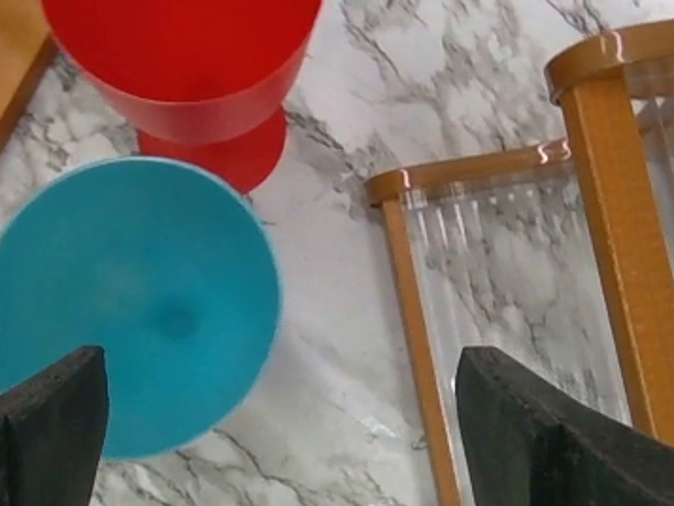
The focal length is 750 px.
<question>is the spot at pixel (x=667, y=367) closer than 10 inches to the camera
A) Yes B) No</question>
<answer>A</answer>
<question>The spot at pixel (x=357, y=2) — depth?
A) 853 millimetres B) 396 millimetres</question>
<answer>B</answer>
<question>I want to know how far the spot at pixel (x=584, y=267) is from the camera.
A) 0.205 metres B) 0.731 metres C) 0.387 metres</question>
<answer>C</answer>
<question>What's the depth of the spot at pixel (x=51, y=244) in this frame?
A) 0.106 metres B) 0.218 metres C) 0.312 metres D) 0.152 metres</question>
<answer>B</answer>
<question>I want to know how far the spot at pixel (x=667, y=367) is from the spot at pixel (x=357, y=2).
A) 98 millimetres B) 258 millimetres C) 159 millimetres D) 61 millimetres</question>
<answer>B</answer>
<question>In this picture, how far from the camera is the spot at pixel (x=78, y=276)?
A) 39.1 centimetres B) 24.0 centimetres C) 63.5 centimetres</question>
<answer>B</answer>
